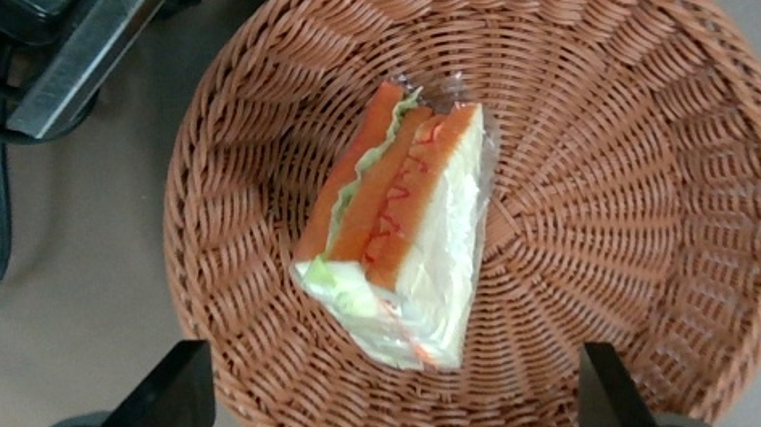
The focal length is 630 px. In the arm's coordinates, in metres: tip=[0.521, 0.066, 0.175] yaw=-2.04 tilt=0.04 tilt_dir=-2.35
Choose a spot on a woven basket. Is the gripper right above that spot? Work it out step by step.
Woven basket: pixel (645, 208)
Spot straight below the gripper: (405, 290)
Gap right in the image ~ 0.120 m
Gap up in the image ~ -0.005 m (as if seen from straight overhead; perspective puts the point's pixel above the landing spot)
Image right, in the arm's axes = (cos(yaw), sin(yaw)) = (cos(-2.04), sin(-2.04)) = (-0.452, -0.892)
Image up, in the arm's axes = (-sin(yaw), cos(yaw)) = (0.892, -0.452)
Move = gap right * image right + gap up * image up = 0.120 * (-0.452, -0.892) + (-0.005) * (0.892, -0.452) = (-0.059, -0.105) m
Target = tip + move = (0.521, 0.066) + (-0.059, -0.105) = (0.462, -0.039) m
Length of the move = sqrt((-0.059)**2 + (-0.105)**2) = 0.120 m
Lined up (within 0.02 m)? 0.120 >= 0.02, so no
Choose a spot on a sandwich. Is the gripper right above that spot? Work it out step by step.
Sandwich: pixel (387, 250)
Spot straight below the gripper: (405, 290)
Gap right in the image ~ -0.006 m
Gap up in the image ~ 0.012 m
Image right, in the arm's axes = (cos(yaw), sin(yaw)) = (cos(-2.04), sin(-2.04)) = (-0.452, -0.892)
Image up, in the arm's axes = (-sin(yaw), cos(yaw)) = (0.892, -0.452)
Move = gap right * image right + gap up * image up = -0.006 * (-0.452, -0.892) + 0.012 * (0.892, -0.452) = (0.013, 0.000) m
Target = tip + move = (0.521, 0.066) + (0.013, 0.000) = (0.534, 0.066) m
Length of the move = sqrt(0.013**2 + 0.000**2) = 0.013 m
Lined up (within 0.02 m)? 0.013 < 0.02, so yes
